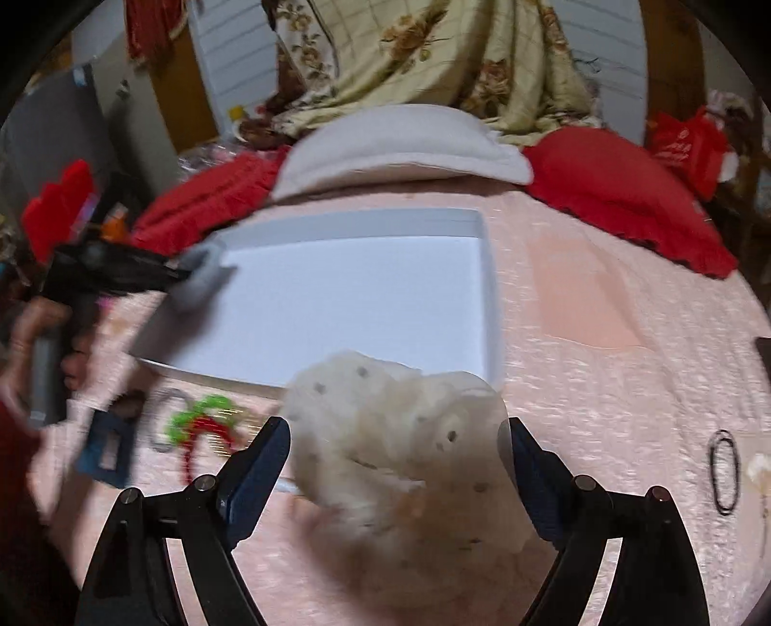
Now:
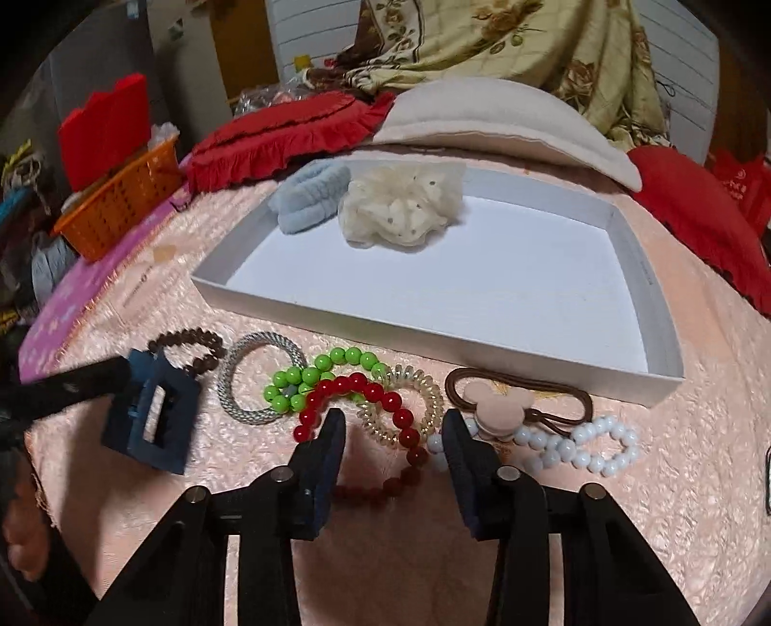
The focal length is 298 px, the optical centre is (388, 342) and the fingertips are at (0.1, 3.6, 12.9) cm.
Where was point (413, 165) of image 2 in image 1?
[291, 223]
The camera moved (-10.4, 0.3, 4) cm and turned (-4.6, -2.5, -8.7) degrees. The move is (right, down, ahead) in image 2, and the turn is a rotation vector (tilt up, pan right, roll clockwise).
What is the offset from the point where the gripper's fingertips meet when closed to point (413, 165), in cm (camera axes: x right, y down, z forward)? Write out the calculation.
In image 1: (291, 223)
Lens distortion: too large to triangulate
Estimated depth ~ 25.4 cm
Right of the camera ~ 2.5 cm
Down from the camera ~ -17.3 cm
Offset = (right, down, depth) - fingertips = (2.5, -17.3, 25.4) - (0.1, 3.6, 12.9) = (2.4, -20.9, 12.5) cm
Between the fingers? no
